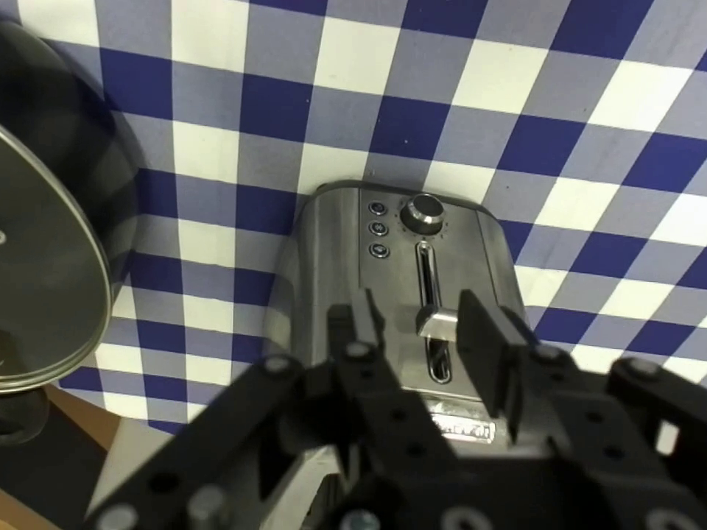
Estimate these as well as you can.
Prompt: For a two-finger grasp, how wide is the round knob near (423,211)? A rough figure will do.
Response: To grasp the round knob near (423,211), the gripper must open about 3 centimeters.

